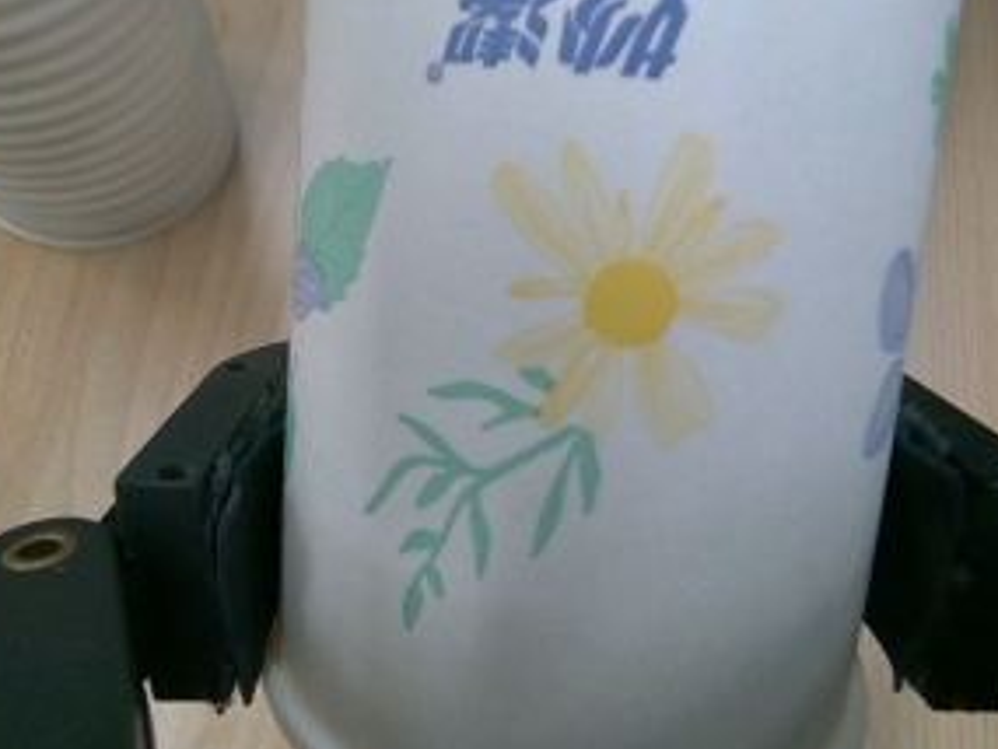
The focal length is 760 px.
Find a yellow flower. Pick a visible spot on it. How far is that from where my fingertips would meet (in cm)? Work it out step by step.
Where the fingertips would meet: pixel (534, 436), depth ≈ 11.4 cm
Yellow flower: pixel (646, 267), depth ≈ 5.8 cm
Ahead = object depth - fingertip depth = 5.8 - 11.4 = -5.6 cm
Right of the fingertips ≈ 0.4 cm
Down from the fingertips ≈ -1.6 cm
Distance = √(ahead² + right² + down²) = √((-5.6)² + 0.4² + (-1.6)²) = 5.8 cm
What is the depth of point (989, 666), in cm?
7.4
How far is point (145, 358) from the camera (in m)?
0.186
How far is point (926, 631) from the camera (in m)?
0.074
